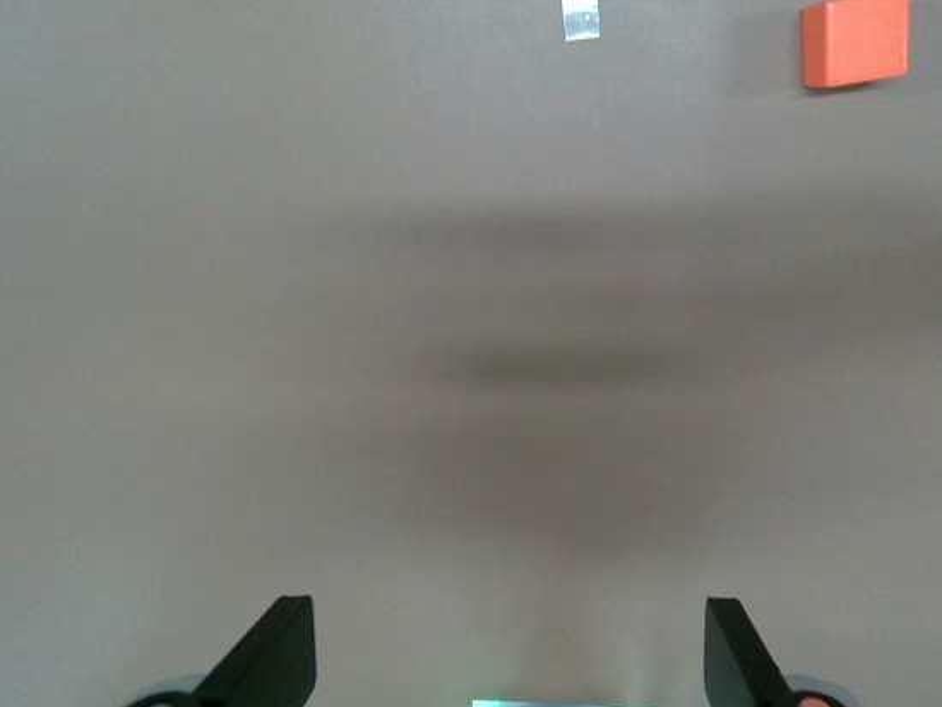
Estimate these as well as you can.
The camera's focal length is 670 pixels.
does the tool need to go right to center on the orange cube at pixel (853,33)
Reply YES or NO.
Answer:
YES
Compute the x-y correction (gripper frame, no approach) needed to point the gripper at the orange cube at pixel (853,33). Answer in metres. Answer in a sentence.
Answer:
The sideways and vertical offset from the gripper's axis to the orange cube at pixel (853,33) is 0.193 m right and 0.240 m up.
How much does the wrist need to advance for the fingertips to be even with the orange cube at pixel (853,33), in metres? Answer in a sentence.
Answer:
The axial distance from the jaws to the orange cube at pixel (853,33) is 0.258 m.
